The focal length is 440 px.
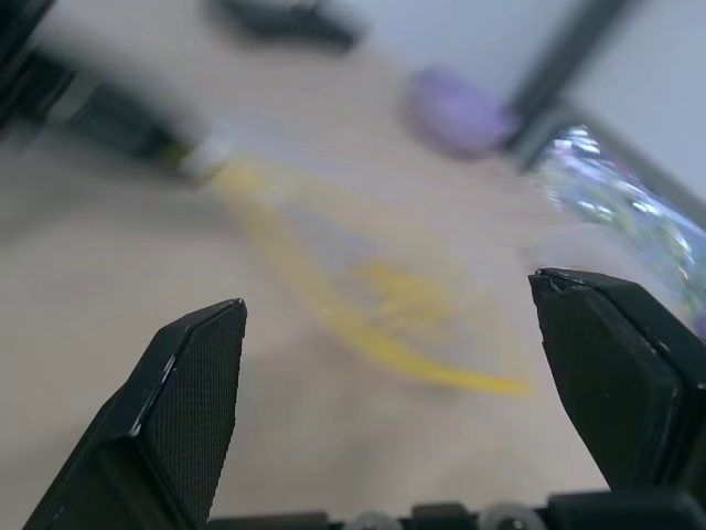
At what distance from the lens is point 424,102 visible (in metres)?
0.455

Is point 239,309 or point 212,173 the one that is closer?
point 239,309

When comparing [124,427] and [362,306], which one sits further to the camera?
[362,306]

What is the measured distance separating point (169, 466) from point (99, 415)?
0.013 metres

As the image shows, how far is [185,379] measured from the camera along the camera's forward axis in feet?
0.235

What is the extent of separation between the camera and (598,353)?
72 mm

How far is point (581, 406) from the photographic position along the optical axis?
0.078 m

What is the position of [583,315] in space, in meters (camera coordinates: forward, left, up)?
(0.076, -0.041, -0.009)

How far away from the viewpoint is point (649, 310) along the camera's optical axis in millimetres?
69

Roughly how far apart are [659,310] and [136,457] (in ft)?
0.269

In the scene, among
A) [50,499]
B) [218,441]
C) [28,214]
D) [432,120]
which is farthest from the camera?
[432,120]

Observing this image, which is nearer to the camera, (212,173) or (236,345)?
(236,345)

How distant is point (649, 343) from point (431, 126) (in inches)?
16.83

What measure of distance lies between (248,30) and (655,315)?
0.414 m

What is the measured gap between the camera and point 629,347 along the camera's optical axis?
0.064 m

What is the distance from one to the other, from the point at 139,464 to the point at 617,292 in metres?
0.081

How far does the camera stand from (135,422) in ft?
0.196

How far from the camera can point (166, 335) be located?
3.04 inches

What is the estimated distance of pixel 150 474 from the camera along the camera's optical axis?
0.202 ft

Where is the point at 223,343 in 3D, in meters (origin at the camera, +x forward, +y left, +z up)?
(0.090, 0.026, -0.017)

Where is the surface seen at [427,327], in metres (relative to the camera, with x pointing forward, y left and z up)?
(0.247, -0.044, -0.036)

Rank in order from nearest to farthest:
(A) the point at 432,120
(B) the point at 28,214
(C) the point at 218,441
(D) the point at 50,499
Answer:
(D) the point at 50,499 < (C) the point at 218,441 < (B) the point at 28,214 < (A) the point at 432,120
